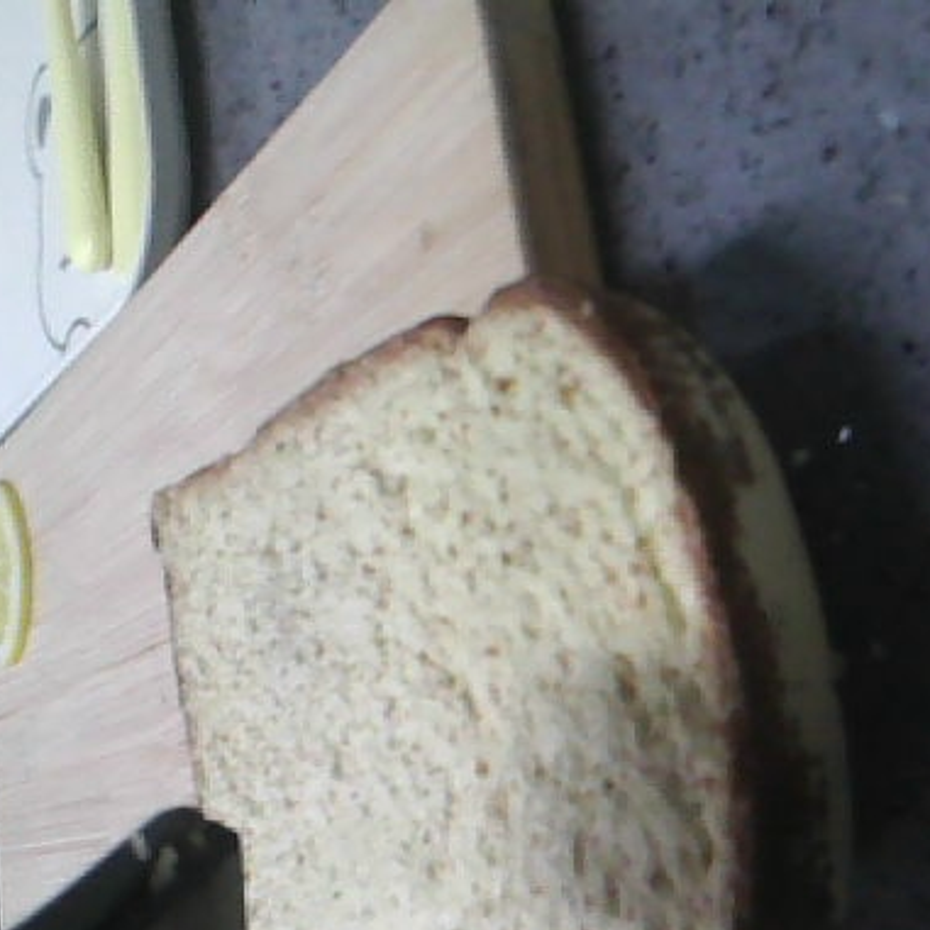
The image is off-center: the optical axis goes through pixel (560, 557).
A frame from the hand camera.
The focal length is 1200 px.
Input: Write the position of the lemon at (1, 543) relative to the camera as x, y, z, in mm, using the axes x forward, y right, z down.
Output: (375, -174, -5)
